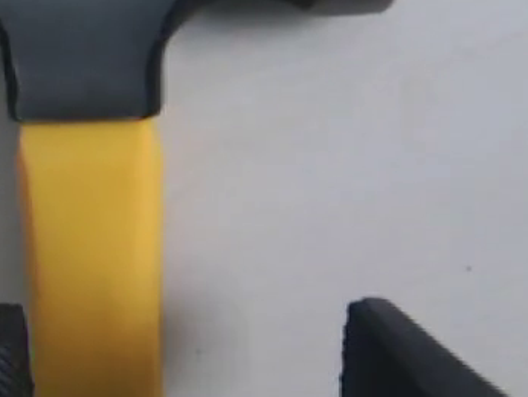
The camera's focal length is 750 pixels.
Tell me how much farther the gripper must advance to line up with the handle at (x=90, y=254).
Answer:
Approx. 14 mm.
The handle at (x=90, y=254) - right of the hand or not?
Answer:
Nope.
